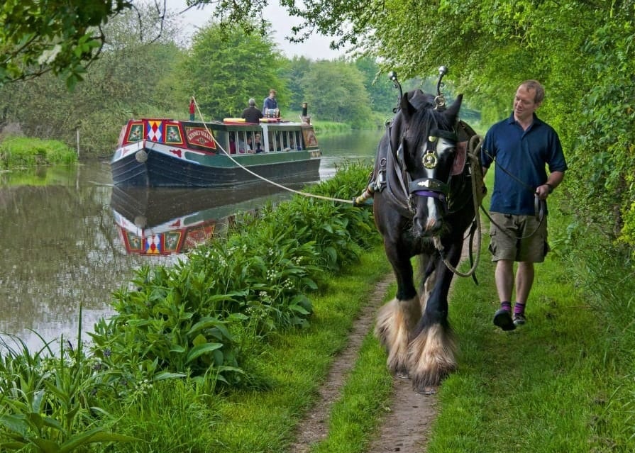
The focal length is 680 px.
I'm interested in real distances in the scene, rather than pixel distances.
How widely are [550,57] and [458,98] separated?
4.46m

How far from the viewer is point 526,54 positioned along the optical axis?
39.4ft

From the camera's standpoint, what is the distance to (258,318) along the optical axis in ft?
19.1

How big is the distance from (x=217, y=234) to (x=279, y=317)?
5.64 m

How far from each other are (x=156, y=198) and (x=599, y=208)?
1772 centimetres

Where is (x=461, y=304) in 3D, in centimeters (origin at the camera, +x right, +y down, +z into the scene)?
(145, 79, 681)

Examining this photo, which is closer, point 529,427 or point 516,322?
point 529,427

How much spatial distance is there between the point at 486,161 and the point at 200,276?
2.60 m

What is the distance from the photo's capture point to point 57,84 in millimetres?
33281

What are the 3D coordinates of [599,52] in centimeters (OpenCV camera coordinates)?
(210, -129, 503)

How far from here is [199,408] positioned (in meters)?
4.16

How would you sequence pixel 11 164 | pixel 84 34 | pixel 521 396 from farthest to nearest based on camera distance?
pixel 11 164
pixel 521 396
pixel 84 34

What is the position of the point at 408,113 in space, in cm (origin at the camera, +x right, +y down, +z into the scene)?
(65, -80, 482)

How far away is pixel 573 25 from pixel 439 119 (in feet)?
10.3

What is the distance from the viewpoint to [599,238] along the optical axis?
6297 mm

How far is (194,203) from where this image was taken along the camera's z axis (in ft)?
68.3

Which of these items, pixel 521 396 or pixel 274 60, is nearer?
pixel 521 396

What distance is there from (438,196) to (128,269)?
315 inches

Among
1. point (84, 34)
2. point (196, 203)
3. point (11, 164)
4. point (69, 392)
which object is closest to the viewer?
point (84, 34)

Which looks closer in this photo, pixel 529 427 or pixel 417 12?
pixel 529 427

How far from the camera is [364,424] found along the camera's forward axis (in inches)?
170

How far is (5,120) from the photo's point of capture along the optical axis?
33.7m

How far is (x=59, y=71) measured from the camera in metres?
2.05
